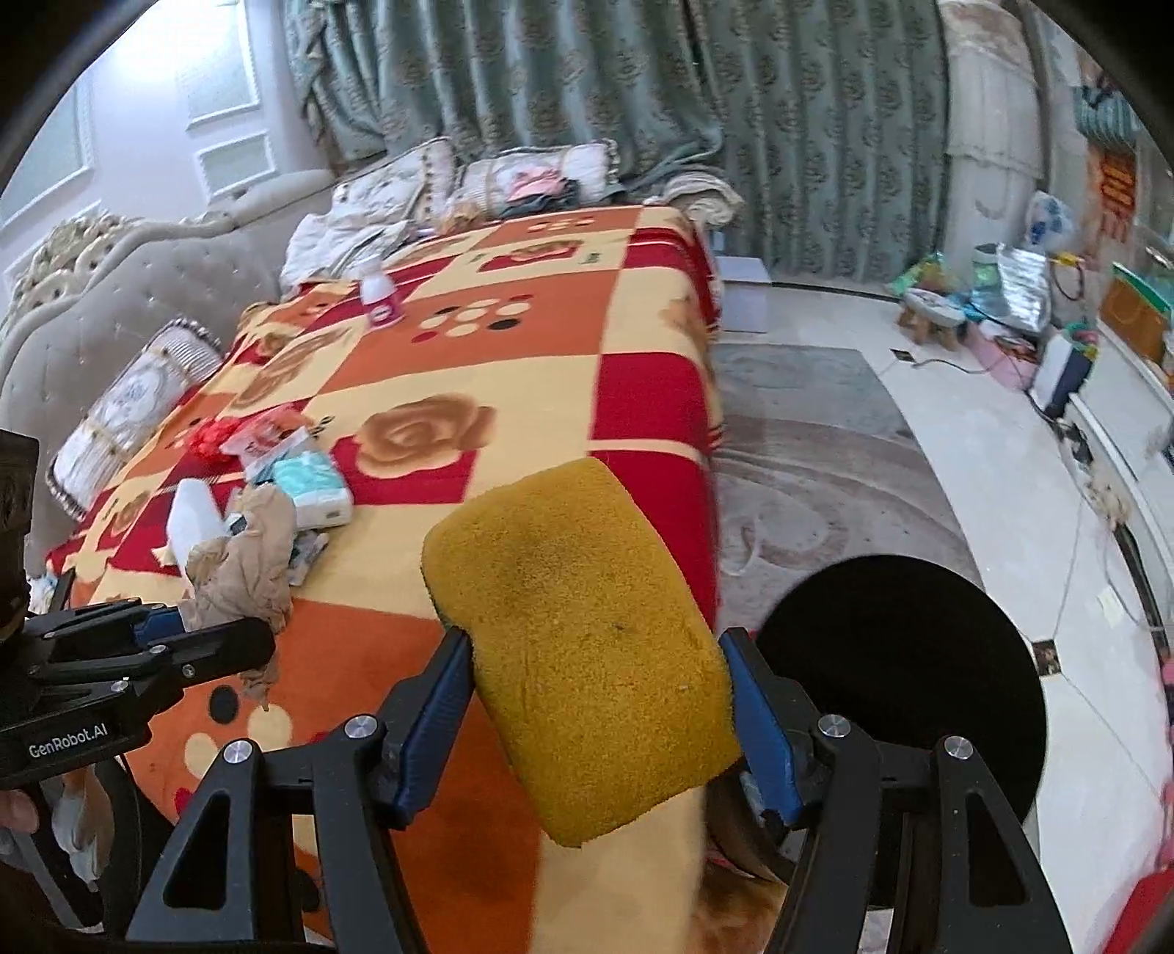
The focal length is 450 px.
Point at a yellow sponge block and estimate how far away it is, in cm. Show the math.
Location: (580, 646)
Endpoints: (479, 695), (691, 593)
Apparent span = √((691 - 479)² + (695 - 593)²) = 235 px
True span ≈ 5.6 cm
Distance from the camera = focal length · true span / apparent span = 450 · 5.6 / 235 = 10.7 cm
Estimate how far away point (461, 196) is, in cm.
135.0
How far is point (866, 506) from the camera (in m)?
0.82
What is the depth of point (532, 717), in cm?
9.4
